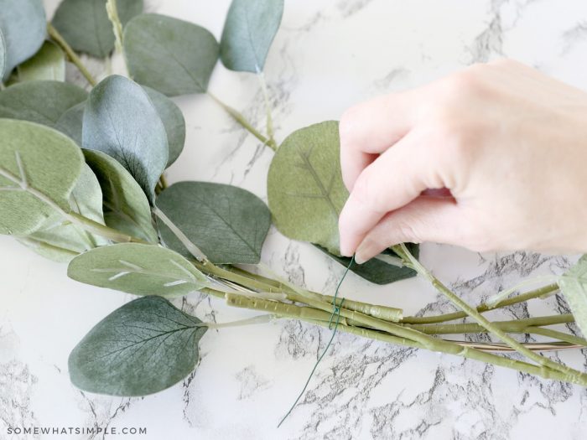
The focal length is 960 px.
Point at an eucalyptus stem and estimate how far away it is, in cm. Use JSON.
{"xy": [483, 306], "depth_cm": 39.0}
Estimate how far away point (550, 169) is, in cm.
32.6
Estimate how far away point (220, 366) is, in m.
0.401
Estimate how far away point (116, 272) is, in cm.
37.0
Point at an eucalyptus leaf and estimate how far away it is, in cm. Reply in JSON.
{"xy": [137, 270], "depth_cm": 37.0}
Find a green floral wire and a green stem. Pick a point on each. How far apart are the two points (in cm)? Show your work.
Green floral wire: at (329, 342), depth ≈ 39.4 cm
Green stem: at (488, 323), depth ≈ 37.5 cm
Gap in the image plane ≈ 6.2 cm
Depth gap = 39.4 - 37.5 = 1.9 cm
Distance = sqrt(gap in the image plane^2 + depth gap^2) = sqrt(6.2^2 + 1.9^2) = 6.5 cm
